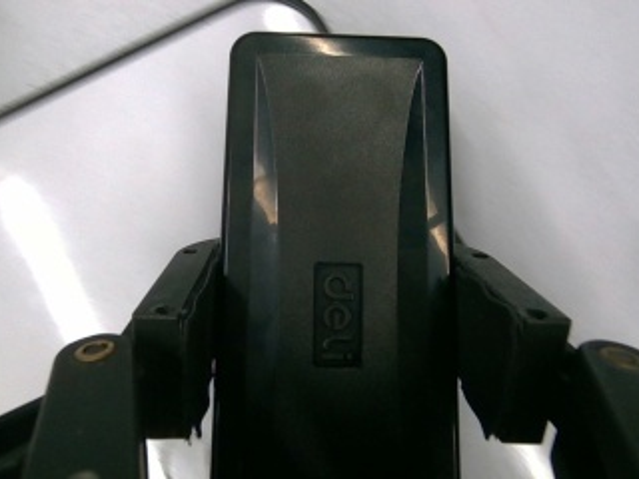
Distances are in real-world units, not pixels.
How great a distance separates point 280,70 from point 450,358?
0.208 ft

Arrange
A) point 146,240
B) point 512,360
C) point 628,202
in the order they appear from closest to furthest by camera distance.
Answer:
point 512,360 → point 146,240 → point 628,202

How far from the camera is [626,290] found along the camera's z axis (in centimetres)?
13.3

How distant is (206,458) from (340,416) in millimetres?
44

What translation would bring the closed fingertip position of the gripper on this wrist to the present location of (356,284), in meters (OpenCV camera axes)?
(0.007, 0.002, -0.034)

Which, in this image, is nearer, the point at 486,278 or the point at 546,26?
the point at 486,278

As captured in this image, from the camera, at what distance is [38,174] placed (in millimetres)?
113

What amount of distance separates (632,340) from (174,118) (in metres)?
0.14

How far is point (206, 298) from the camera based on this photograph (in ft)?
0.23

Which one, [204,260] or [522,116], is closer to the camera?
[204,260]

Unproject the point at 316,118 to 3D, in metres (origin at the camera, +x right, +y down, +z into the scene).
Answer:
(-0.001, -0.024, 0.085)

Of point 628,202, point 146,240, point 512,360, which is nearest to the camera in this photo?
point 512,360

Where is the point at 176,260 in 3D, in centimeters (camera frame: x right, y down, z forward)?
(-2.7, 0.4, 8.1)

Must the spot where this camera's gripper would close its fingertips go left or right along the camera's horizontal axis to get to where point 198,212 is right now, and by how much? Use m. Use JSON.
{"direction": "left", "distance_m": 0.033}

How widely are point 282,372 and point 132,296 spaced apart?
58 millimetres

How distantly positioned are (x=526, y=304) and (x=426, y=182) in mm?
29

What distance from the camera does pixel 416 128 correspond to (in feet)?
0.28

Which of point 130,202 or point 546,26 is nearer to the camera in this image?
point 130,202

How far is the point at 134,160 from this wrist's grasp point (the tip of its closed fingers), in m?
0.06

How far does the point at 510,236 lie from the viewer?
13.1 centimetres

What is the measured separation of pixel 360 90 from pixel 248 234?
0.04 m

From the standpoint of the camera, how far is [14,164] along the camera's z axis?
113mm

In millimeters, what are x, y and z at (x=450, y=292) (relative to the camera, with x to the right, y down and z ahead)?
(23, 10, 81)

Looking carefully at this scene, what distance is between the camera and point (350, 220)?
0.08m

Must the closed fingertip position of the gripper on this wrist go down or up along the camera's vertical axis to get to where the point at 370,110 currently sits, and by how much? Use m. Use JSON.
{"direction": "up", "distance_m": 0.032}

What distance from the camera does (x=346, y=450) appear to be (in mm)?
73

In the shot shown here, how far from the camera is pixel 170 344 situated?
0.06 metres
